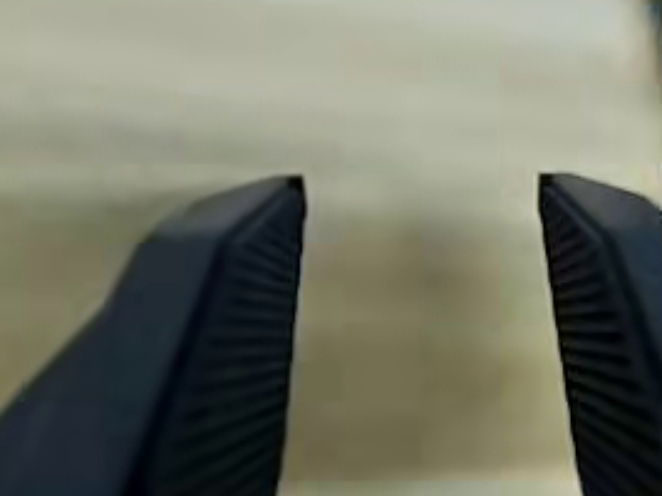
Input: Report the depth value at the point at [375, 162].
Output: Approximately 5.4 in
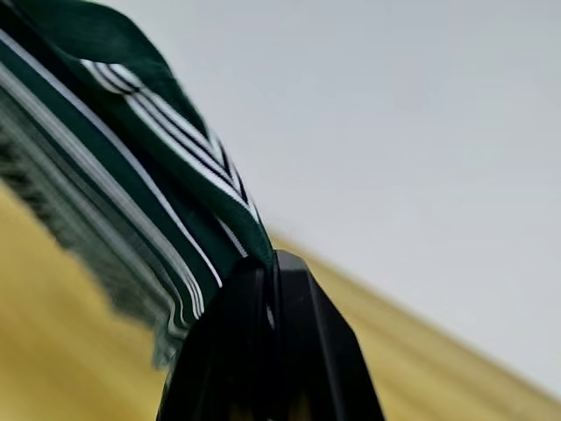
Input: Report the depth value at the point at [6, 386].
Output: Approximately 11.3 in
